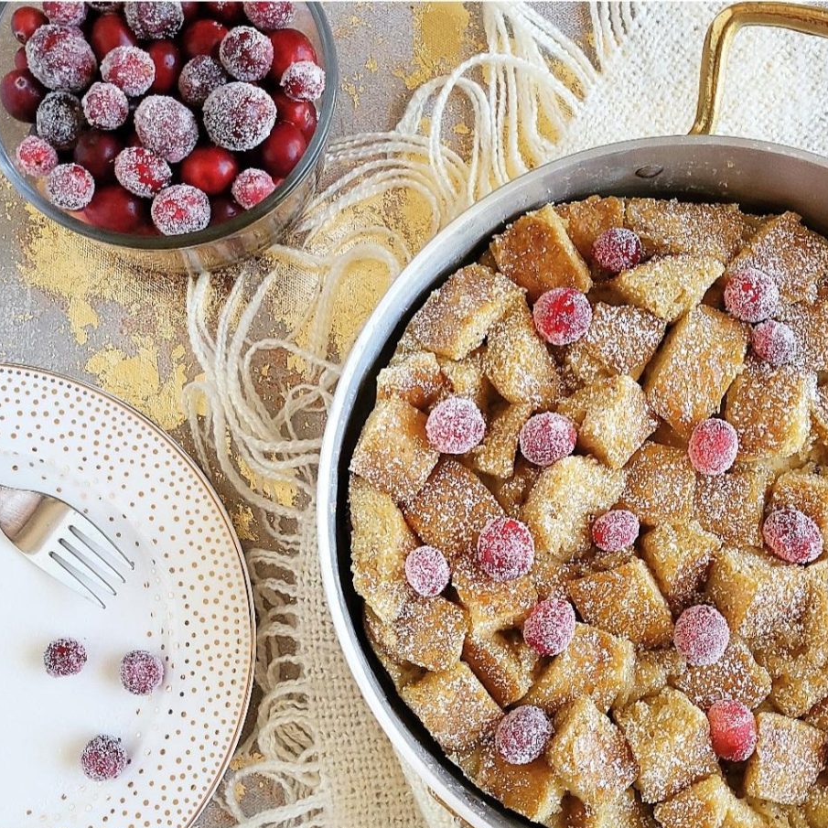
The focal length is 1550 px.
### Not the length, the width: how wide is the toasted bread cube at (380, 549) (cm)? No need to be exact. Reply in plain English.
The physical width of the toasted bread cube at (380, 549) comes out to 2 centimetres.

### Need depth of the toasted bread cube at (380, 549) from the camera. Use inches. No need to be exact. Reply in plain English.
The z-distance from the camera to the toasted bread cube at (380, 549) is 20 inches.

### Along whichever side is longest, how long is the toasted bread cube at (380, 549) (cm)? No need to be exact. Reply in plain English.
Taking its longest dimension, the toasted bread cube at (380, 549) measures about 5 centimetres.

